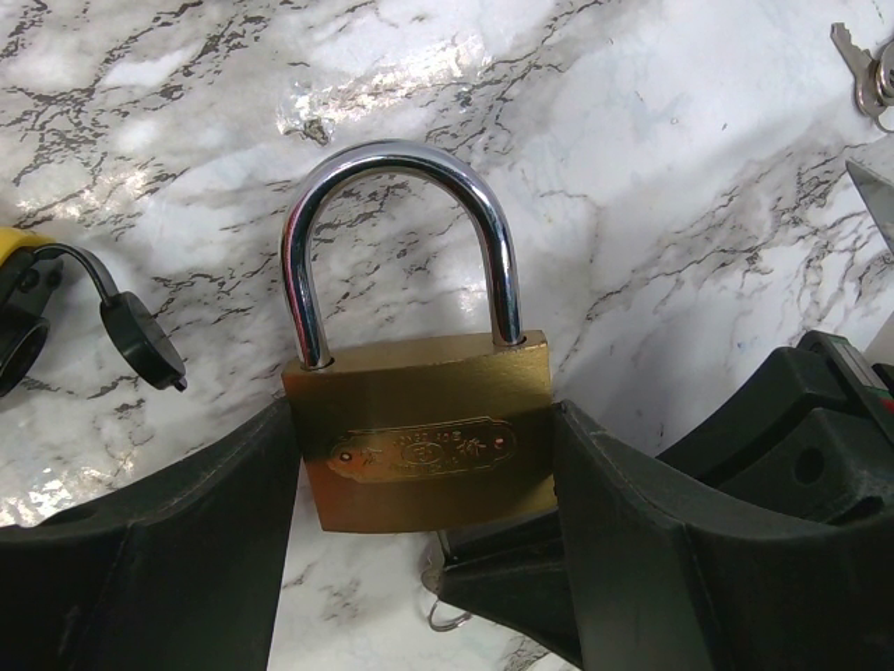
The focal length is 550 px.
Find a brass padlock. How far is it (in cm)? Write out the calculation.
Pixel: (426, 434)
Edge pixels: (299, 343), (519, 326)
Span in pixels = sqrt((519 - 299)**2 + (343 - 326)**2) = 221 px
Real span ~ 5.3 cm
Distance from the camera = focal length * real span / span in pixels = 550 * 5.3 / 221 = 13.2 cm
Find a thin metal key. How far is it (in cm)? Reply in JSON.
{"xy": [858, 59], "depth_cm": 19.3}
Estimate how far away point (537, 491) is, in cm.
14.8
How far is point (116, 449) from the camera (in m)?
0.14
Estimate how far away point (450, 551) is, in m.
0.17
